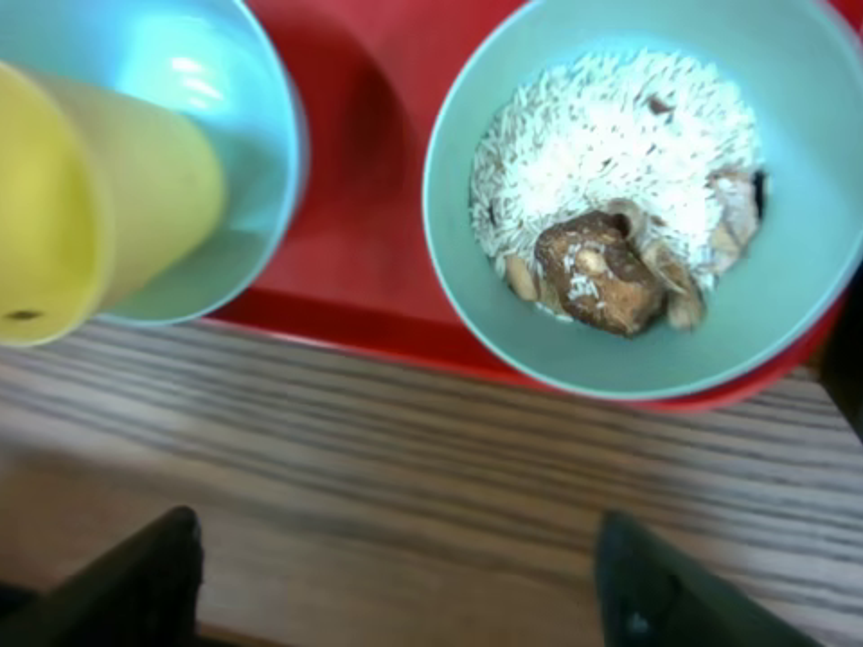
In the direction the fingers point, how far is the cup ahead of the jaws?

In the gripper's forward direction, the gap from the tips to the cup measures 3.9 inches.

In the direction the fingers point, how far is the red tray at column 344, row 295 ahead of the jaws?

In the gripper's forward direction, the gap from the tips to the red tray measures 5.8 inches.

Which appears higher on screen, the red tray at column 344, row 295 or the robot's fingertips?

The red tray at column 344, row 295 is higher in the photo.

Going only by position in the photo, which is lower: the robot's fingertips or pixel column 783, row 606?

Pixel column 783, row 606 is lower in the photo.

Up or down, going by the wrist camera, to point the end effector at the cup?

In the gripper's camera frame, the direction toward the cup is up.

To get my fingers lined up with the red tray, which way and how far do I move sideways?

The side offset from the fingertips to the red tray works out to 0.9 inches to the left.

